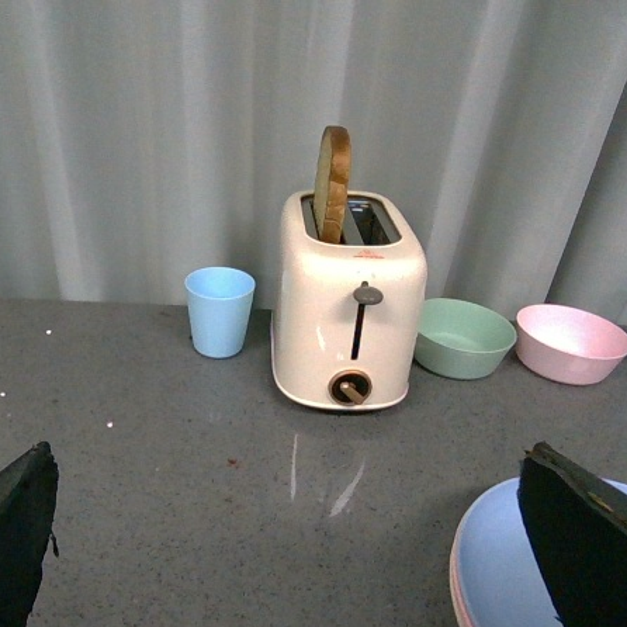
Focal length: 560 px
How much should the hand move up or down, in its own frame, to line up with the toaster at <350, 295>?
You'd move 5.4 in down.
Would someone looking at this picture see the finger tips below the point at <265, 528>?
No.
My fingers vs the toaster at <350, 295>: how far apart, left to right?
3.6 in right, roughly.
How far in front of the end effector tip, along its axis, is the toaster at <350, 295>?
Roughly 14.4 in ahead of the tips.
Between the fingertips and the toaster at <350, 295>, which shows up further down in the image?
The fingertips are further down in the image.
